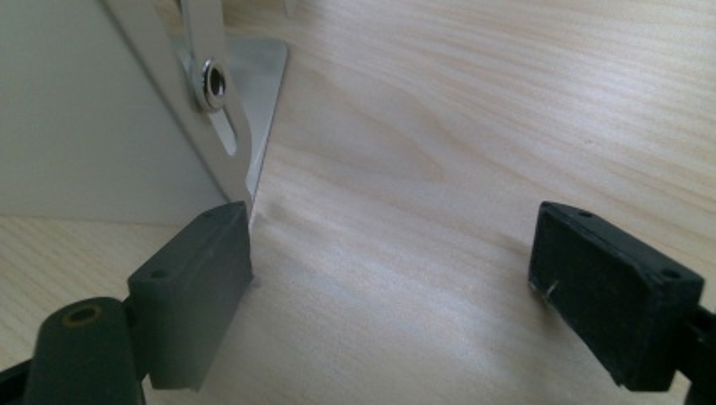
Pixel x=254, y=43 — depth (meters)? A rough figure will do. Looks like 0.15 meters.
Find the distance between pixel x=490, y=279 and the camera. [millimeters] It's 102 millimeters away.
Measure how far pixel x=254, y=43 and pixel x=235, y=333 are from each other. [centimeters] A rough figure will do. Somewhere around 11 centimeters.
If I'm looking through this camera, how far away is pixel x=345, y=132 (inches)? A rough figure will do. 5 inches or so.
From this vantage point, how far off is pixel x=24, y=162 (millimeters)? 84 millimeters or so.
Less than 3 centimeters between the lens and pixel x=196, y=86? no
